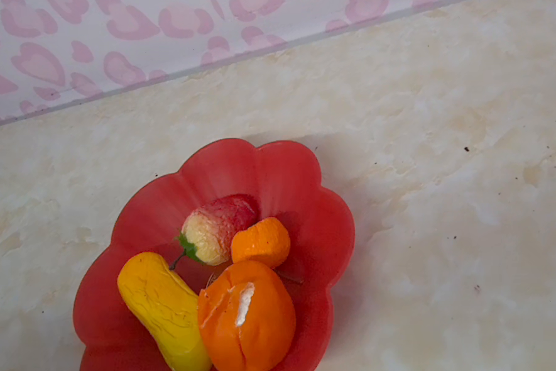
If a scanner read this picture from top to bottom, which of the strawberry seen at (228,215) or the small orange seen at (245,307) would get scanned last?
the small orange
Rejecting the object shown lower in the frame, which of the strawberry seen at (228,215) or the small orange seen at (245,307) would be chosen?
the strawberry
